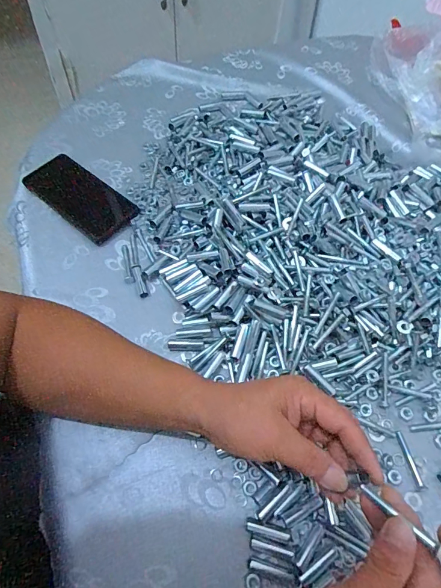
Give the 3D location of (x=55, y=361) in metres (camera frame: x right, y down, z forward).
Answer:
(-0.146, 0.059, 0.326)

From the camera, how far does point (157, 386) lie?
1.076ft

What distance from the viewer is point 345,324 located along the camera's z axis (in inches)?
16.69

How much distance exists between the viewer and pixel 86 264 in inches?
18.36

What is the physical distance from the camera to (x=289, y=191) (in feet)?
1.58

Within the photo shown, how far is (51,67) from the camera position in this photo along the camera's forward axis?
1.20m

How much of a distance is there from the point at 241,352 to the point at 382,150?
0.40 m

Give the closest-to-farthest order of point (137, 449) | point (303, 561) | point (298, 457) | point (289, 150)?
point (298, 457) < point (303, 561) < point (137, 449) < point (289, 150)

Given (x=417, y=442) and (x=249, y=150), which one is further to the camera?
(x=249, y=150)

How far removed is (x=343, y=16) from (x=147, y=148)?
1.11 m

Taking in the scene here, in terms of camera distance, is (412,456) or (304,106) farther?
(304,106)

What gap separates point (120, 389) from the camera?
330mm

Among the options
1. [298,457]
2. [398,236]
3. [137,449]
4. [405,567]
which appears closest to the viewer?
[405,567]

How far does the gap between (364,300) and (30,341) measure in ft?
1.13

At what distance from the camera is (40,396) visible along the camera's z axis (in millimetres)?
329

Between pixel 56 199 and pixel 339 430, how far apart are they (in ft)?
1.47

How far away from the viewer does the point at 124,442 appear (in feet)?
1.21

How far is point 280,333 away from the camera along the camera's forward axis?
426mm

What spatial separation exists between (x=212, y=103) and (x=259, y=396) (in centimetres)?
51.9

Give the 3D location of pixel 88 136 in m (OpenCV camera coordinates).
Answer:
(-0.206, -0.246, 0.580)

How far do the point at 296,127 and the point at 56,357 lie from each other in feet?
1.57

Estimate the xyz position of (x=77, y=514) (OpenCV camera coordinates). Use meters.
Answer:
(-0.131, 0.202, 0.340)

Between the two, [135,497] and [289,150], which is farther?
[289,150]
